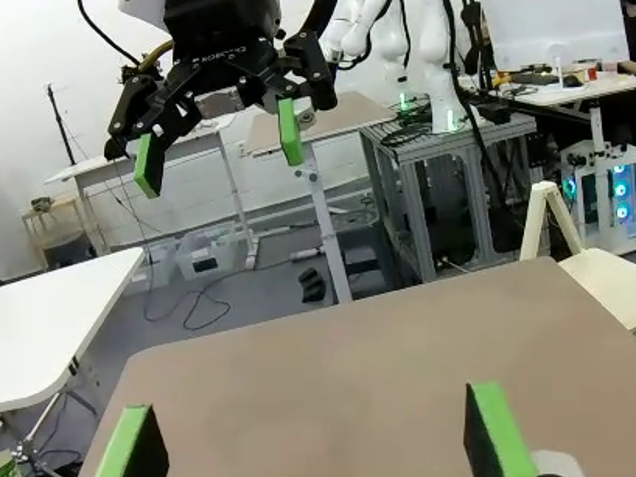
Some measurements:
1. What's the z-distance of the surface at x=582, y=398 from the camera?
About 46 centimetres from the camera.
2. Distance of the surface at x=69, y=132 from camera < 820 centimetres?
Yes.
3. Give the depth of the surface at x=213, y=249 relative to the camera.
Depth: 370 centimetres.
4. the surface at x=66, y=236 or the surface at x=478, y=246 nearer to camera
Should be the surface at x=478, y=246.
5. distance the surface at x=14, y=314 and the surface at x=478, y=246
That's roughly 183 centimetres.
